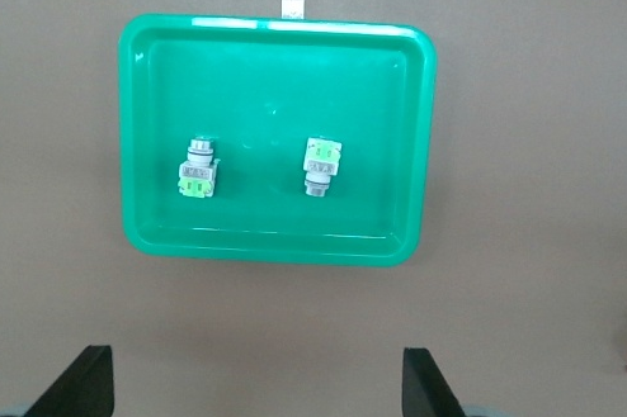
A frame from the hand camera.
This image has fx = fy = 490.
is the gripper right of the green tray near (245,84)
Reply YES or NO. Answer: YES
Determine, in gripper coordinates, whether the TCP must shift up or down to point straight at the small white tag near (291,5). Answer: up
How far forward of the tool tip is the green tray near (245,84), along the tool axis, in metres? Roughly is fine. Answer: 0.40
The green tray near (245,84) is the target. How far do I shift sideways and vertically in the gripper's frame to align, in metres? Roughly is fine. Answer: left: 0.04 and up: 0.13
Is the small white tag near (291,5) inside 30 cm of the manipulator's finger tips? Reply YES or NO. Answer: NO
